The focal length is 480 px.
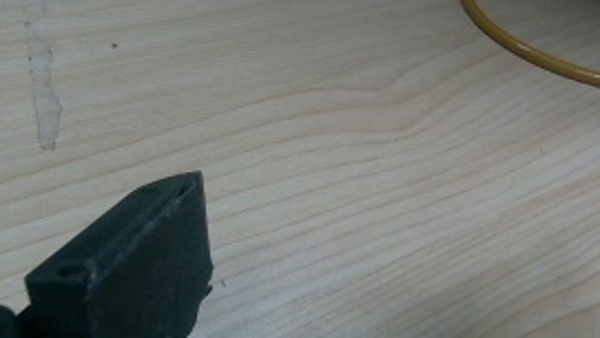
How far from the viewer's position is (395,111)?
7.42 inches

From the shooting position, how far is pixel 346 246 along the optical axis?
0.146 m

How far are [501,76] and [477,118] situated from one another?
33mm

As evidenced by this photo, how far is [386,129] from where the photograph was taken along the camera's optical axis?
18.2cm

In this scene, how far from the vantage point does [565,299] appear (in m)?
0.126

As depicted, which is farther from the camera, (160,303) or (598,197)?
(598,197)

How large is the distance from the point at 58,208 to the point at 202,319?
0.066 metres

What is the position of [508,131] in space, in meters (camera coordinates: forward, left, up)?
(0.176, -0.080, 0.015)

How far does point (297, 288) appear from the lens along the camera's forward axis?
137 millimetres

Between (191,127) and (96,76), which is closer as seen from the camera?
(191,127)

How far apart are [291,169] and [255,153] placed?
0.62 inches

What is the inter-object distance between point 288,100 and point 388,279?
91 mm

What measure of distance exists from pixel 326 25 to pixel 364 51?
0.030 m

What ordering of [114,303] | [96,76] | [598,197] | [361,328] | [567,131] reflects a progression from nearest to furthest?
[114,303]
[361,328]
[598,197]
[567,131]
[96,76]

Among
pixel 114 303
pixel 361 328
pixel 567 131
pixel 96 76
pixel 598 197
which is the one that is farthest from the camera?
pixel 96 76

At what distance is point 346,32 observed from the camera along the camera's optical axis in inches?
9.20

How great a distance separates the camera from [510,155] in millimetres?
166

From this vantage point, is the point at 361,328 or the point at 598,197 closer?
the point at 361,328

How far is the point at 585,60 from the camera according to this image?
0.665 feet

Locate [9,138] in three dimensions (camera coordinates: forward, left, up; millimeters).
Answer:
(193, 105, 11)

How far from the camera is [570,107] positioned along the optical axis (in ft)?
0.599

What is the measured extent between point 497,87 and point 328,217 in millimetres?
98

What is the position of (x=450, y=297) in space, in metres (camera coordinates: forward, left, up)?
(0.130, -0.042, -0.036)
